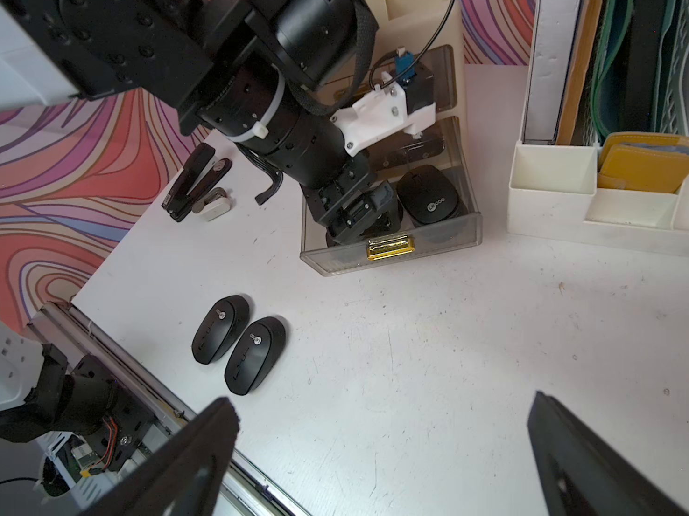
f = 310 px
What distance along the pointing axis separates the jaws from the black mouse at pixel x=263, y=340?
approximately 25.5 centimetres
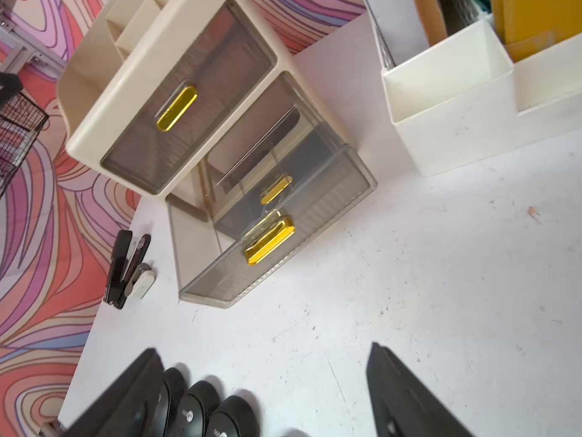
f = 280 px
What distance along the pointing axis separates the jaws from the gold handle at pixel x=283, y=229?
approximately 14.0 centimetres
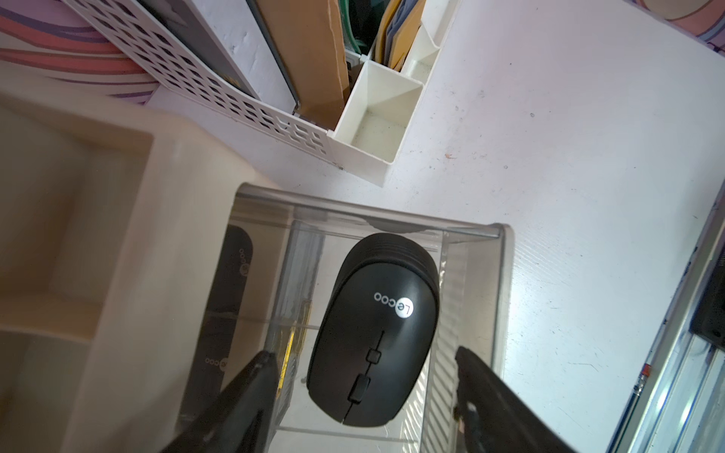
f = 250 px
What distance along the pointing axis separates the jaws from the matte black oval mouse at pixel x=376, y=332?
approximately 1.6 centimetres
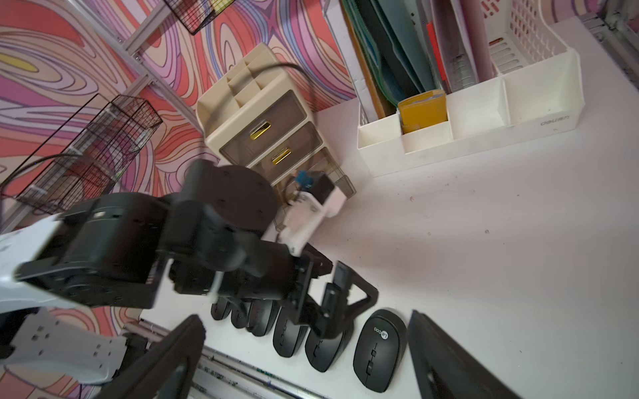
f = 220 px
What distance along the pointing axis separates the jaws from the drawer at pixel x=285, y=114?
approximately 42.6 centimetres
